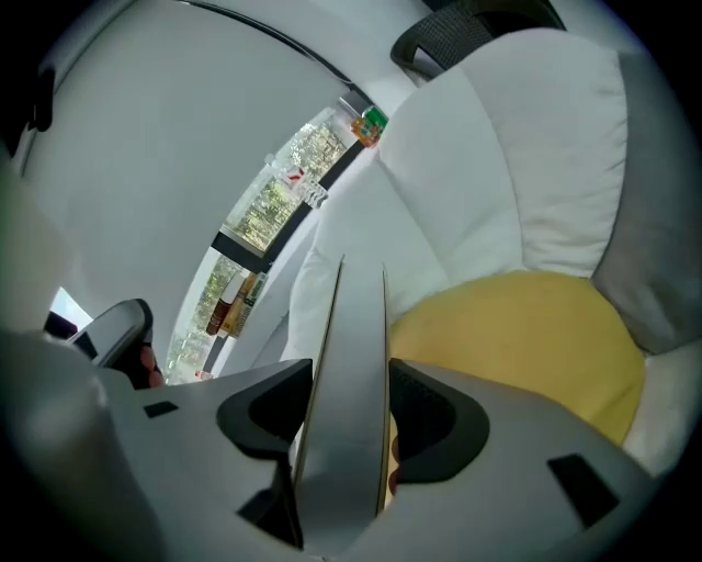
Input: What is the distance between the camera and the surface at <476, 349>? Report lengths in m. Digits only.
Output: 0.172
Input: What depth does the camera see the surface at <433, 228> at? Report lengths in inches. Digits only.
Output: 10.3
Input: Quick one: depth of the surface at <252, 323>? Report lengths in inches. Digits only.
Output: 18.7
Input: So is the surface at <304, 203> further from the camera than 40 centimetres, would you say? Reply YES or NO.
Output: YES
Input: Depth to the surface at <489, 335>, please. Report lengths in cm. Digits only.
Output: 16.8
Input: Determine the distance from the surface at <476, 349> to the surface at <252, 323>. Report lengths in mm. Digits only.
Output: 560
